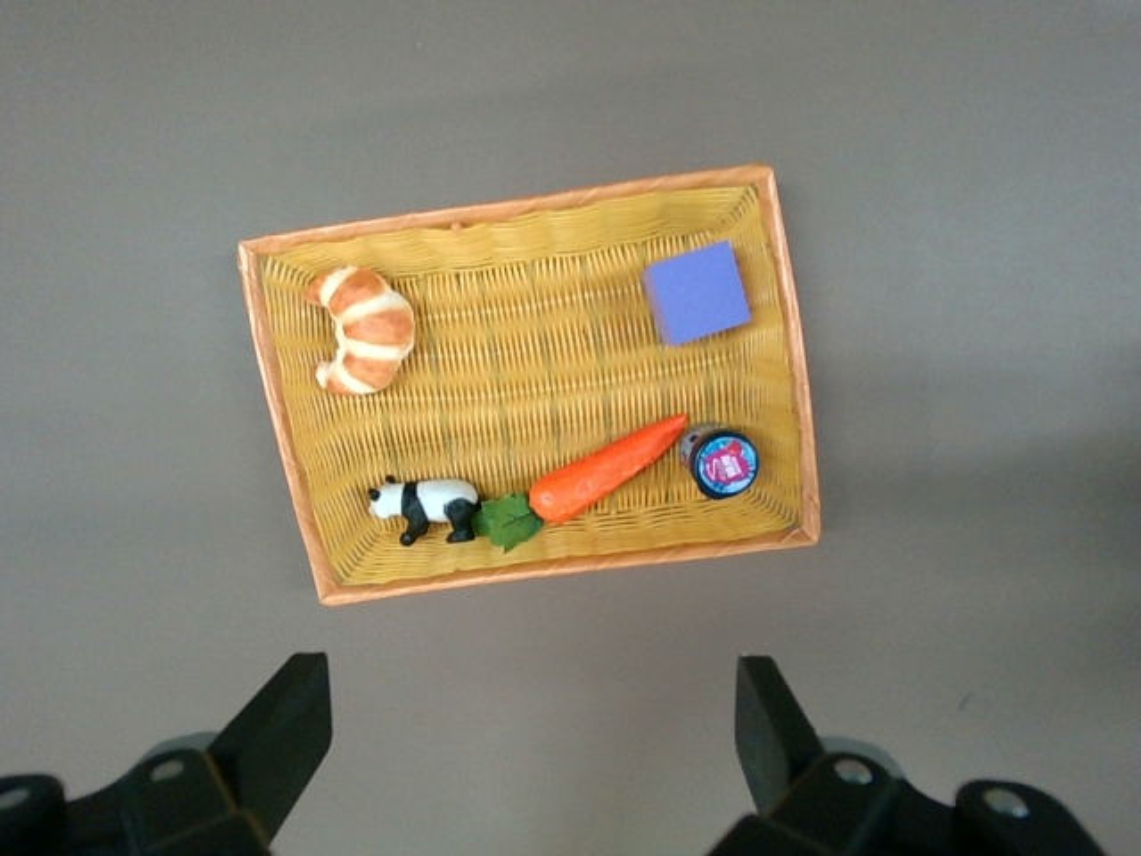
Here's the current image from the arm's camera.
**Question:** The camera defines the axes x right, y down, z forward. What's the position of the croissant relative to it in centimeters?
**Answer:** (-15.1, -8.7, 52.0)

